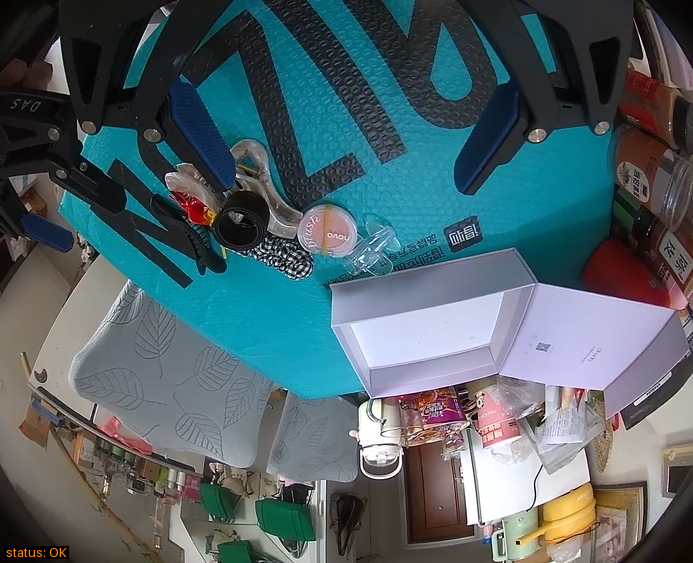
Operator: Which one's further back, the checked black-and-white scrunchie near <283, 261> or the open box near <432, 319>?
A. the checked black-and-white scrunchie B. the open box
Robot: B
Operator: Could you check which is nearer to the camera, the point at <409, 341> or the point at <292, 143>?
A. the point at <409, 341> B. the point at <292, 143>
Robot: B
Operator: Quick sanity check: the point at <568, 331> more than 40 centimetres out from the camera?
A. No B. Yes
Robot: A
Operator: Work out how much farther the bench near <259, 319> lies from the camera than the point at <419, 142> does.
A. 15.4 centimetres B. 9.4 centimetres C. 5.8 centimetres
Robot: A
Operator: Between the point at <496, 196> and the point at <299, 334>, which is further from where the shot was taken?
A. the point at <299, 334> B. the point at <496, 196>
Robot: A
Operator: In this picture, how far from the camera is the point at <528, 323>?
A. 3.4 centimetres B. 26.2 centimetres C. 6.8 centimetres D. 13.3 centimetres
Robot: B
